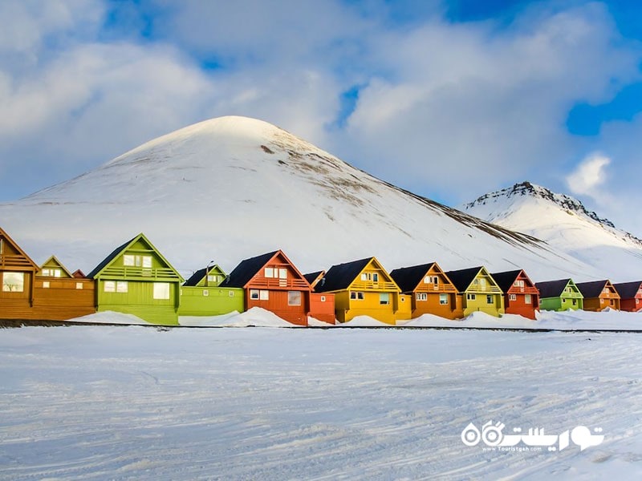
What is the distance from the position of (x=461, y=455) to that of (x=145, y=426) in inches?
241

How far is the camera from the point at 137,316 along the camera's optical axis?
44.6m

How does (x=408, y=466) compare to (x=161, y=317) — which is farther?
(x=161, y=317)

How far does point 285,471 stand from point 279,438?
1965 millimetres

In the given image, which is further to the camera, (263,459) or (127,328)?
(127,328)

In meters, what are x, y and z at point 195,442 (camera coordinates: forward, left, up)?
(10.24, 2.20, -3.54)

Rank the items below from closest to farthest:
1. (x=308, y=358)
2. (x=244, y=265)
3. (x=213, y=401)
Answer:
(x=213, y=401) → (x=308, y=358) → (x=244, y=265)

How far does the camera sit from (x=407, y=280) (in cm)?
6462

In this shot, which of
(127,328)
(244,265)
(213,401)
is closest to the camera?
(213,401)

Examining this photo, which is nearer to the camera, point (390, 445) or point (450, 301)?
point (390, 445)

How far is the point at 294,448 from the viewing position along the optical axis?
9.72 meters

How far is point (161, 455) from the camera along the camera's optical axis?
932 centimetres

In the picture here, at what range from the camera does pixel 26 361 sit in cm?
2027

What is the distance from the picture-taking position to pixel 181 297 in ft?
157

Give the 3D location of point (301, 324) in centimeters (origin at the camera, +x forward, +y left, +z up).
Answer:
(5166, 174, -741)

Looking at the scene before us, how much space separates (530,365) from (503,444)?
1324 cm

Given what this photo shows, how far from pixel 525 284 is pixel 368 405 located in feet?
203

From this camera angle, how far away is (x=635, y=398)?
14266 mm

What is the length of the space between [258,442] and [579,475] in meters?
5.08

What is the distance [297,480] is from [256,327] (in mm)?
31816

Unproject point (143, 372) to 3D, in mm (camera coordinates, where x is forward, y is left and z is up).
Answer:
(19016, 5781, -4293)

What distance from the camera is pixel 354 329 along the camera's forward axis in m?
41.0

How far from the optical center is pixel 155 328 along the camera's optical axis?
3541 cm
